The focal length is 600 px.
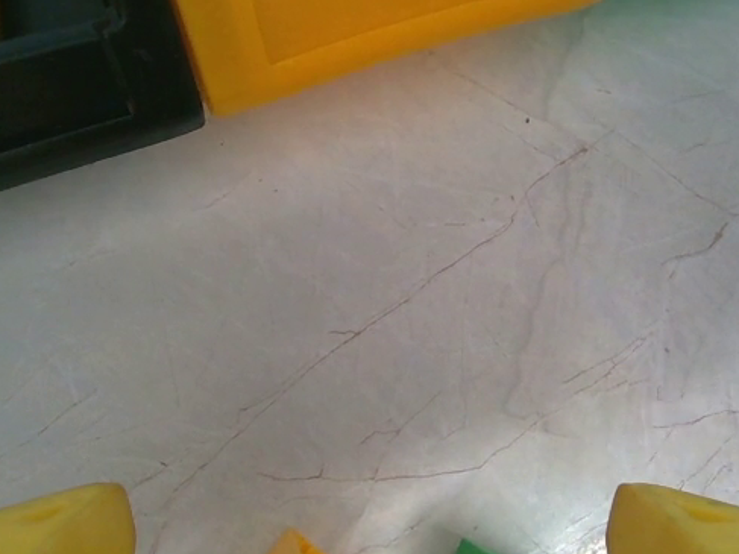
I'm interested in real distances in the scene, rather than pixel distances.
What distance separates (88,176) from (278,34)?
0.067 meters

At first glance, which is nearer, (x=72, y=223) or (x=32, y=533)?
(x=32, y=533)

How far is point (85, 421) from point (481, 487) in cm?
10.7

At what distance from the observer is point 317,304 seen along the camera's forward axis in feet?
0.547

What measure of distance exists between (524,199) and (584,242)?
24 mm

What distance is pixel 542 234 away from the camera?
18.5 cm

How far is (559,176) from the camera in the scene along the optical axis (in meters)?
0.190

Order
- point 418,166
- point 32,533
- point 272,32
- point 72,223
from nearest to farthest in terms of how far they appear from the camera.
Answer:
point 32,533 → point 272,32 → point 72,223 → point 418,166

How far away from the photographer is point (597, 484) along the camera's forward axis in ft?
0.564

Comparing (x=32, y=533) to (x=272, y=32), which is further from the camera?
(x=272, y=32)

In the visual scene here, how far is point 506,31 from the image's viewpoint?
0.197 meters

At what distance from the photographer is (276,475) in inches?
6.11

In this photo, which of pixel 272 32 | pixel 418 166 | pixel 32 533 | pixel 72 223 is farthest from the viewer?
pixel 418 166

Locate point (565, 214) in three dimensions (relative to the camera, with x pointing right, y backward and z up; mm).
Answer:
(61, -188, 19)

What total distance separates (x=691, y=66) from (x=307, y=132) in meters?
0.139

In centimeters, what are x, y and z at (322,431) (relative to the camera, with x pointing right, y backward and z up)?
(-1.3, -16.0, -4.2)

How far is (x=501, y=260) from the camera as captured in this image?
18.0 centimetres

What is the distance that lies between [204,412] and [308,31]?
98mm

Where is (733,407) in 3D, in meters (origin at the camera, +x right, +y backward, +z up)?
(0.115, -0.186, -0.041)

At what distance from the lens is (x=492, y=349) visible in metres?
0.174

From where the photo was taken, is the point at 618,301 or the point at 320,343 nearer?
the point at 320,343

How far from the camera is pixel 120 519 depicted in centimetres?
8.8

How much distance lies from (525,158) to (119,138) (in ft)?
0.391
